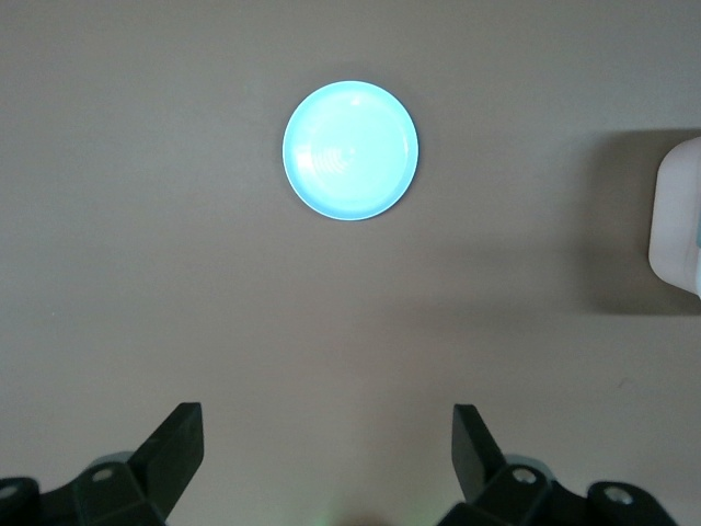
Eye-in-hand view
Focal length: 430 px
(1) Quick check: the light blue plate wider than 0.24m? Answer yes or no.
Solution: No.
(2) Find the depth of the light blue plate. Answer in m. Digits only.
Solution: 0.588
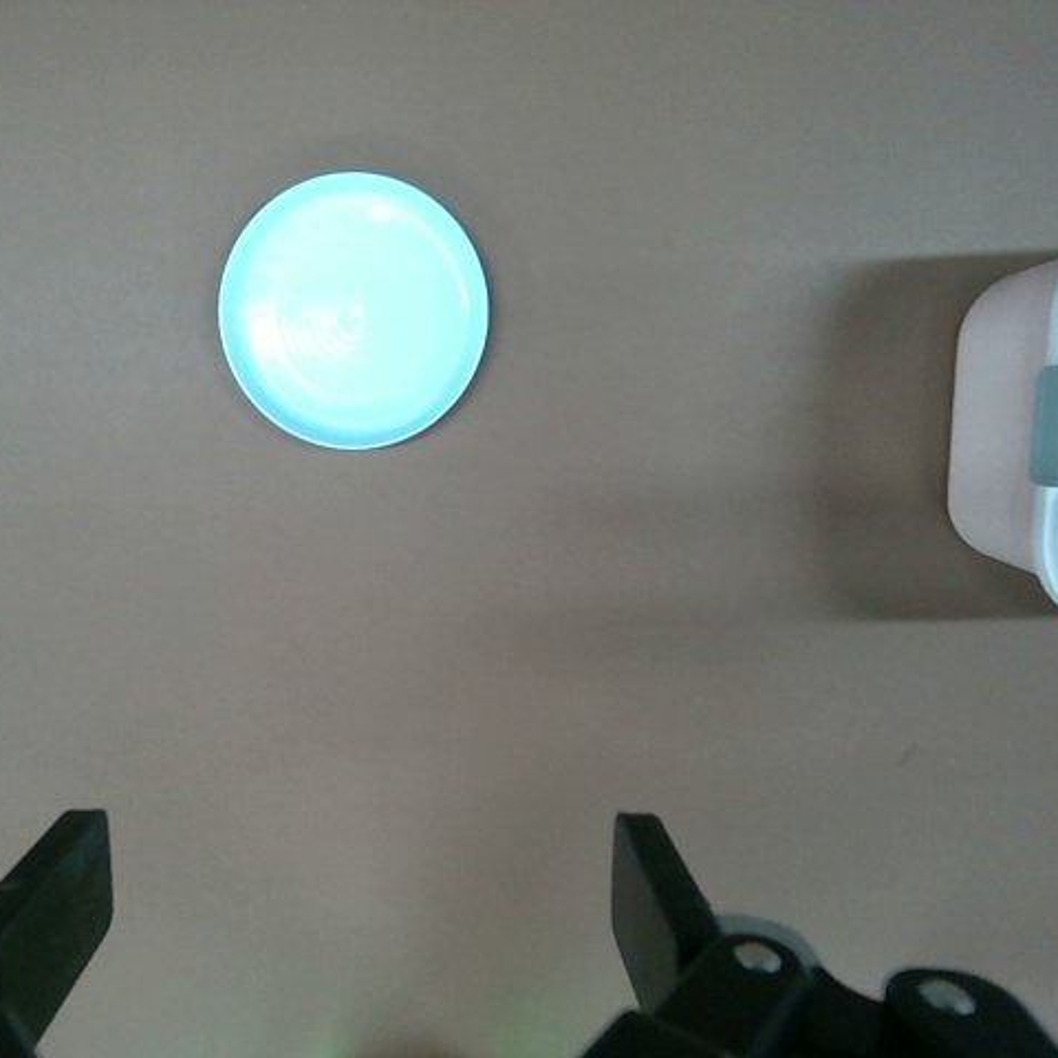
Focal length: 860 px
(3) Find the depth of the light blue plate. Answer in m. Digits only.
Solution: 0.596
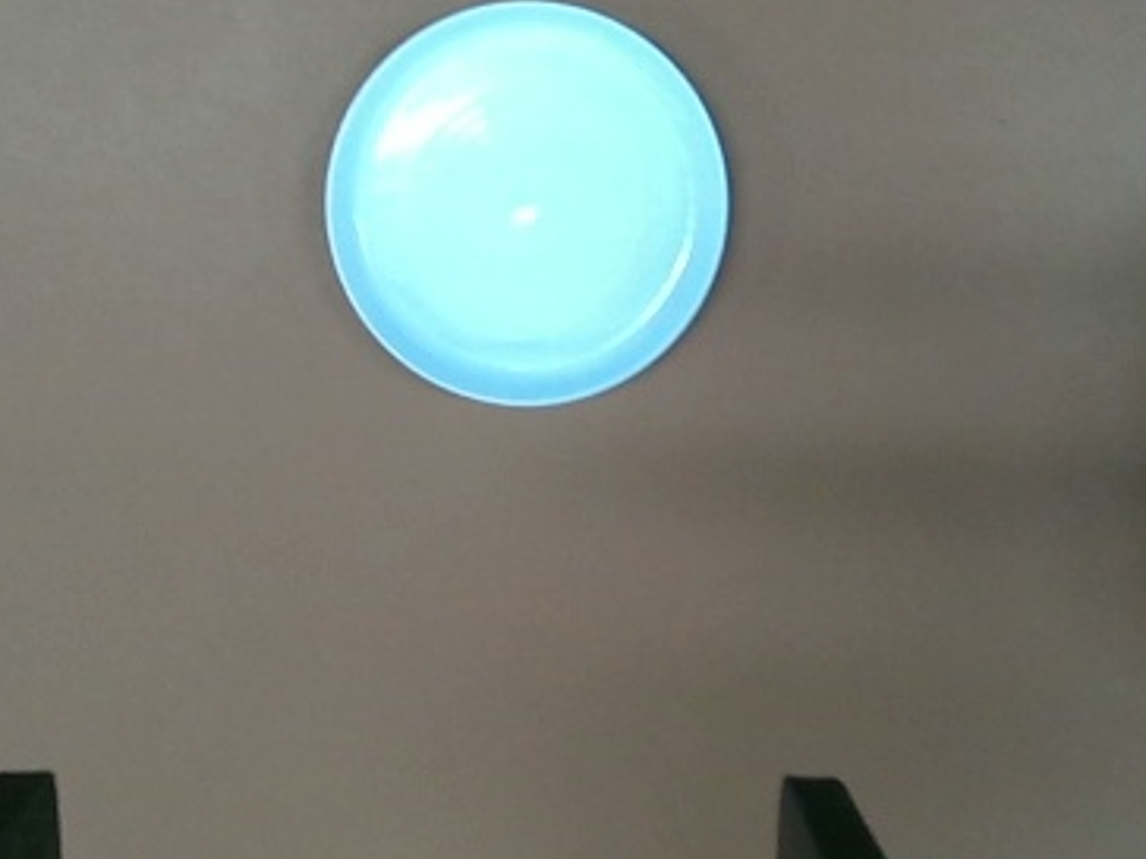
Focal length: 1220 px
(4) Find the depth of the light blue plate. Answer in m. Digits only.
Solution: 0.574
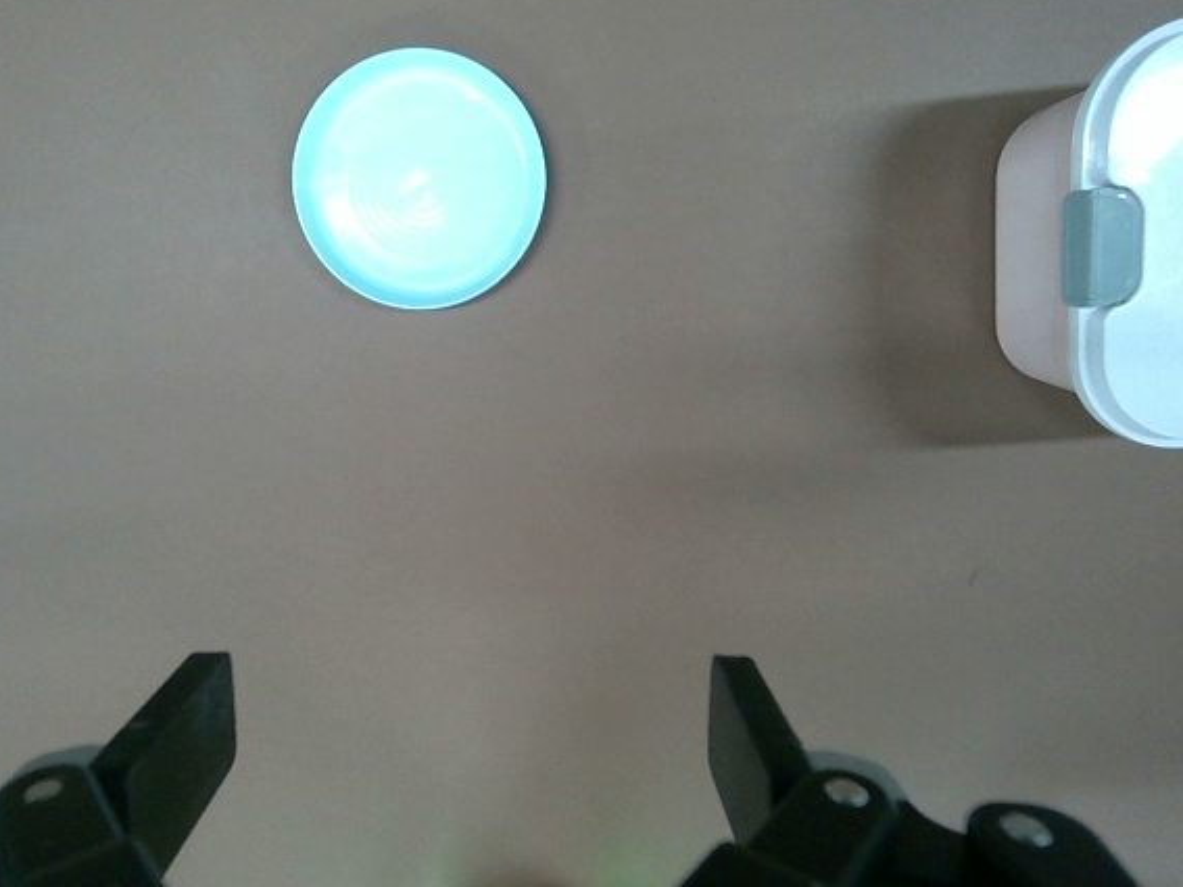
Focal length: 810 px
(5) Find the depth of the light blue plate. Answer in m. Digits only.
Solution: 0.596
